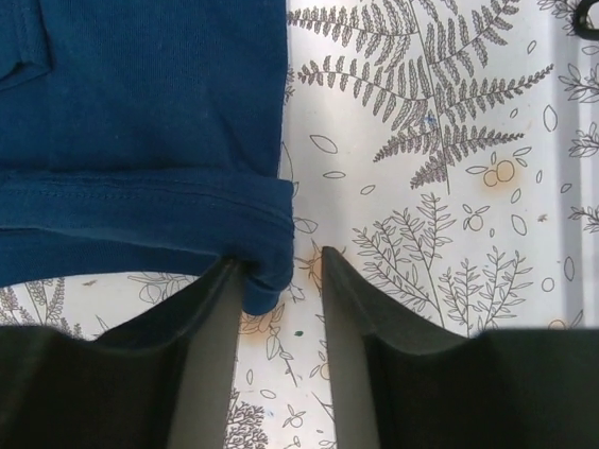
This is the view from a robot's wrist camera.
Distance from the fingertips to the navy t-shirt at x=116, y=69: 8.7 cm.
